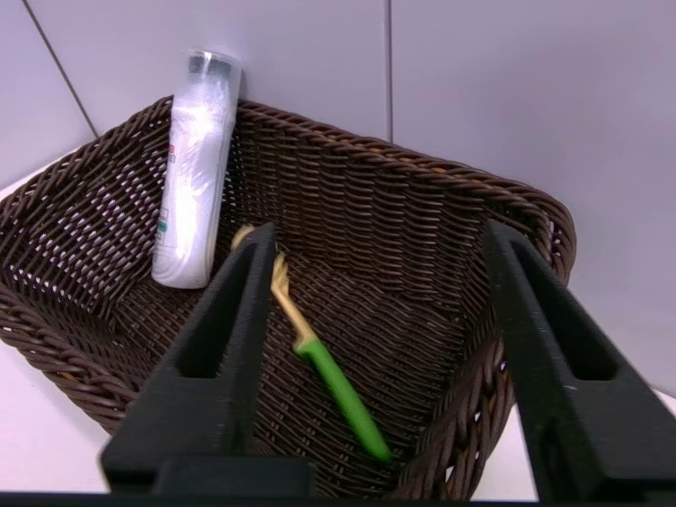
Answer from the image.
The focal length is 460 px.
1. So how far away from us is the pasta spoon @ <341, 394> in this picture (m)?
That's 0.254 m.
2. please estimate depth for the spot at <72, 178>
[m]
It's about 0.294 m away.
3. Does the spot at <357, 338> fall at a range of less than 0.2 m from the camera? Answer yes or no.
no
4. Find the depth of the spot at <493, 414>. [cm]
About 15.5 cm from the camera.
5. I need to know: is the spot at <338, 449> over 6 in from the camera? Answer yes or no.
yes
